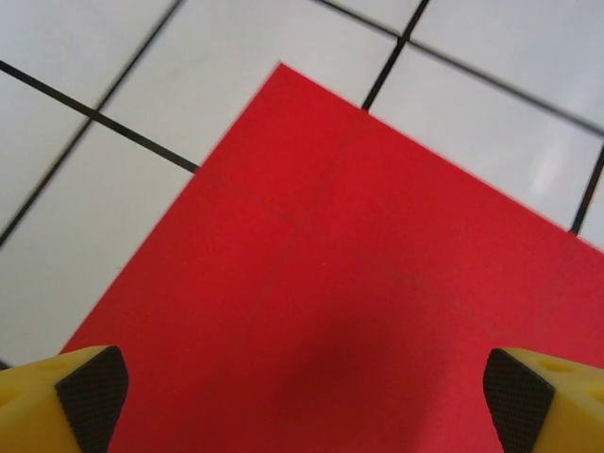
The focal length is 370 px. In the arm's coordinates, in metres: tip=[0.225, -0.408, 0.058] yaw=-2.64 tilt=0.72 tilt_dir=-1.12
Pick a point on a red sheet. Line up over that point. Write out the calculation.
Red sheet: pixel (317, 301)
Spot straight below the gripper: (299, 352)
Offset right in the image ≈ 0.007 m
Offset up in the image ≈ 0.019 m
Image right, in the arm's axes = (cos(yaw), sin(yaw)) = (cos(-2.64), sin(-2.64)) = (-0.877, -0.481)
Image up, in the arm's axes = (-sin(yaw), cos(yaw)) = (0.481, -0.877)
Move = offset right · image right + offset up · image up = 0.007 · (-0.877, -0.481) + 0.019 · (0.481, -0.877) = (0.003, -0.020) m
Goal = tip + move = (0.225, -0.408) + (0.003, -0.020) = (0.228, -0.428) m
Length of the move = √(0.003² + (-0.020)²) = 0.02022 m
Already lined up (within 0.02 m)? 0.02022 ≥ 0.02, so no
